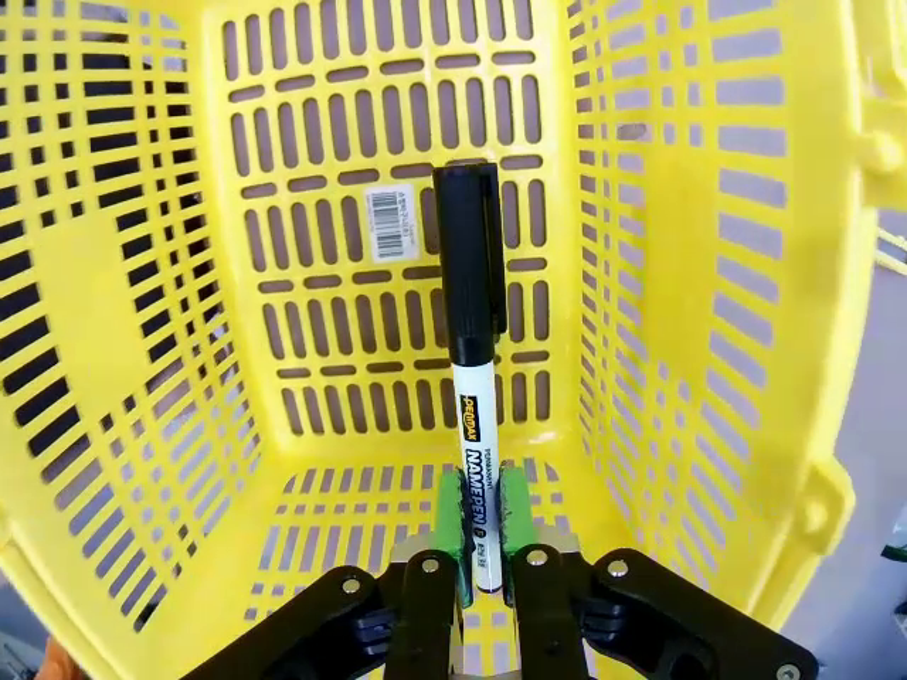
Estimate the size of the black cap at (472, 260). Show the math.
Physical span ~ 4.6 cm
Edges: (464, 166), (481, 364)
Span in pixels = sqrt((481 - 464)**2 + (364 - 166)**2) = 199 px
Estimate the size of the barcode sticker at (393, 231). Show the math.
Physical span ~ 3.9 cm
Edges: (389, 186), (397, 260)
Span in pixels = sqrt((397 - 389)**2 + (260 - 186)**2) = 74 px
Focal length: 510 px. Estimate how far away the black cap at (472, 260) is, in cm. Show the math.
Distance from the camera = focal length * physical span / span in pixels = 510 * 4.6 / 199 = 11.8 cm
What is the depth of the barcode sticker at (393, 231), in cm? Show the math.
Distance from the camera = focal length * physical span / span in pixels = 510 * 3.9 / 74 = 26.9 cm
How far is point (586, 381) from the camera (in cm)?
27.0
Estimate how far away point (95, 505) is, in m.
0.160
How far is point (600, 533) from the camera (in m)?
0.237
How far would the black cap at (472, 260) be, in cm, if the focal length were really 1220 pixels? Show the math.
Distance from the camera = focal length * physical span / span in pixels = 1220 * 4.6 / 199 = 28.2 cm
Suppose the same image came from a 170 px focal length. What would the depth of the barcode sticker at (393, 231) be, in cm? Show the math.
Distance from the camera = focal length * physical span / span in pixels = 170 * 3.9 / 74 = 9.0 cm
